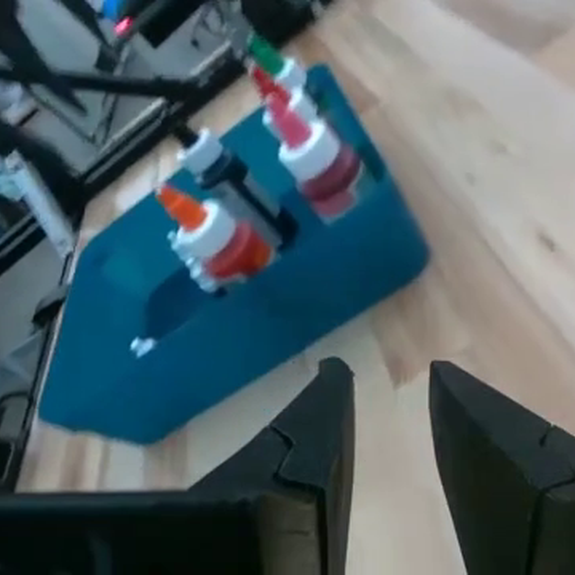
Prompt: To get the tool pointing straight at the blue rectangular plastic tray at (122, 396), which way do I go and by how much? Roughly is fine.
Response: You point straight at the blue rectangular plastic tray after moving 14 centimetres left and 10 centimetres down.

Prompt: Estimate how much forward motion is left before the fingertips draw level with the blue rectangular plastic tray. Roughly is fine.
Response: To be level with the blue rectangular plastic tray, the gripper must still advance 16 centimetres.

